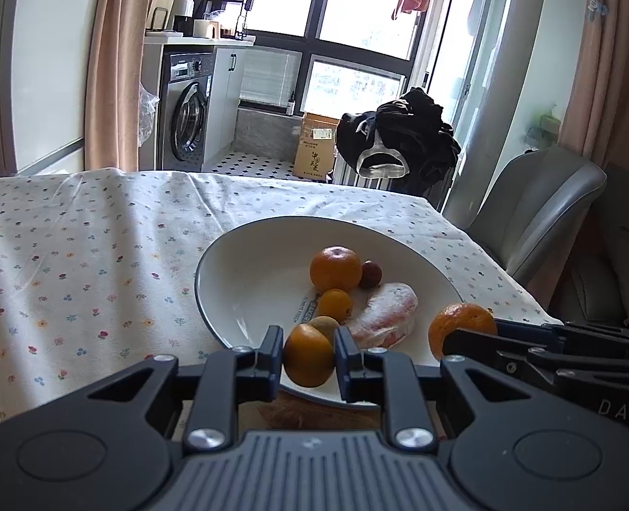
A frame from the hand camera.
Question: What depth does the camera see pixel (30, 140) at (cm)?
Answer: 69cm

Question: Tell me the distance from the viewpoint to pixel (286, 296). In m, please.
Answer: 0.29m

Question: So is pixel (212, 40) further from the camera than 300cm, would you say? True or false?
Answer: False

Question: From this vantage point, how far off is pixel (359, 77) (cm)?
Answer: 253cm

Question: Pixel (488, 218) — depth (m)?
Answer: 1.20m

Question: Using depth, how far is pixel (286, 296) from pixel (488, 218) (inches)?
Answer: 45in

